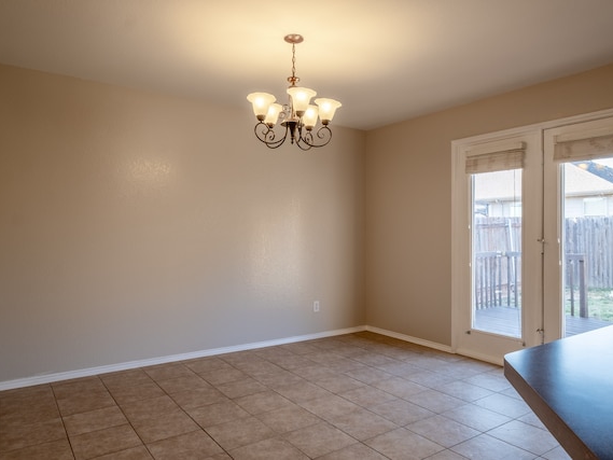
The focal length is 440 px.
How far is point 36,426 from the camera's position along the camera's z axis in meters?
2.79

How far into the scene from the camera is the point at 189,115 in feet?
14.0

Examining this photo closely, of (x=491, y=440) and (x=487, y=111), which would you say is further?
(x=487, y=111)

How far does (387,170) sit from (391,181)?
0.15m

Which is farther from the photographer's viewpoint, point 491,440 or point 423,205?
point 423,205

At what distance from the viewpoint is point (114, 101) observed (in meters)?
3.90

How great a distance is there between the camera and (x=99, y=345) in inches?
150

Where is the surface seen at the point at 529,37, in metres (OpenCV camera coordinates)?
(1.47, -1.27, 2.88)

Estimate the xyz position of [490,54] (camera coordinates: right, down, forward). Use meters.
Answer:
(1.33, -1.26, 3.16)

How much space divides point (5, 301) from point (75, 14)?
7.23 feet

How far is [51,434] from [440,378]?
280 cm

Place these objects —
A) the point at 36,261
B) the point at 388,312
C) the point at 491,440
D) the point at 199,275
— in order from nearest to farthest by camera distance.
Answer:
the point at 491,440 → the point at 36,261 → the point at 199,275 → the point at 388,312

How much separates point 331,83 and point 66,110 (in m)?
2.22

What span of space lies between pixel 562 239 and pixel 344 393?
7.15 ft

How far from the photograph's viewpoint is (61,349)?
366cm

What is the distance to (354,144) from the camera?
17.7ft

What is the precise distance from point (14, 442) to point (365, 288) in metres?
3.81

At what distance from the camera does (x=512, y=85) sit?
3790 millimetres

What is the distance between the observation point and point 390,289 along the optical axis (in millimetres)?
5156

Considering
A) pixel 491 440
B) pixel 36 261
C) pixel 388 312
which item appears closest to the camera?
pixel 491 440

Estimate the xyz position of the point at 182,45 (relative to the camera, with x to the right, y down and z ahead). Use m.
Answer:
(-0.86, -1.27, 3.08)

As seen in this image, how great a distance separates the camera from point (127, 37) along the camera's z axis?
297 cm

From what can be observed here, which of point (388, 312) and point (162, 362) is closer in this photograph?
point (162, 362)
